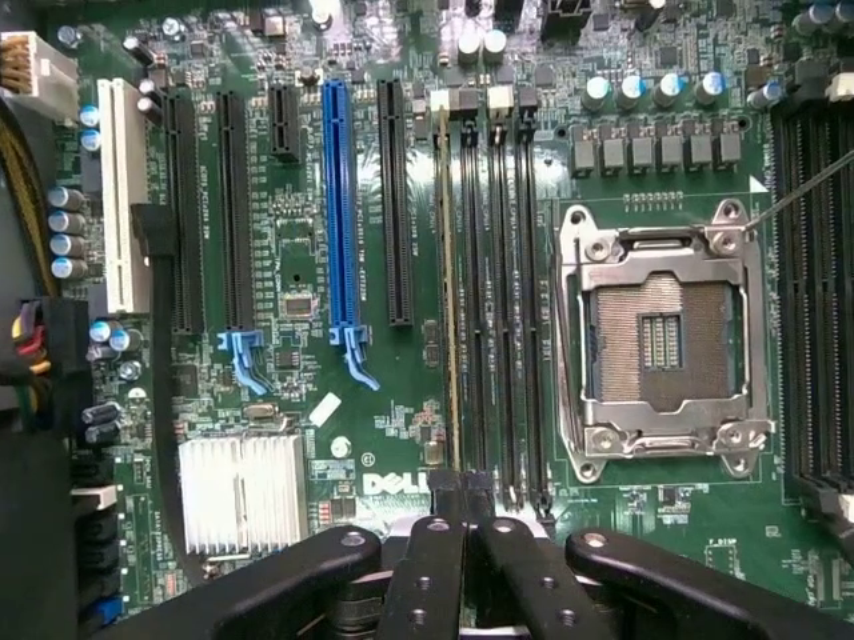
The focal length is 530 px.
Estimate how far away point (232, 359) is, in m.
0.204
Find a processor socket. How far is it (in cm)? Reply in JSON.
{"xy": [659, 336], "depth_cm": 19.4}
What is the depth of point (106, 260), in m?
0.191
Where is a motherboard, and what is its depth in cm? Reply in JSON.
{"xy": [461, 250], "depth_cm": 19.8}
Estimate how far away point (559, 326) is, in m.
0.190
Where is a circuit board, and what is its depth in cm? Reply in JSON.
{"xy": [371, 443], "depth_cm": 20.1}
